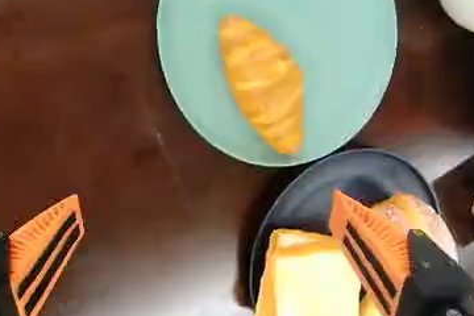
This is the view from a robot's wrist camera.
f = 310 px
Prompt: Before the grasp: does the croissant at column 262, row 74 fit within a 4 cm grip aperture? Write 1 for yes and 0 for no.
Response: 0

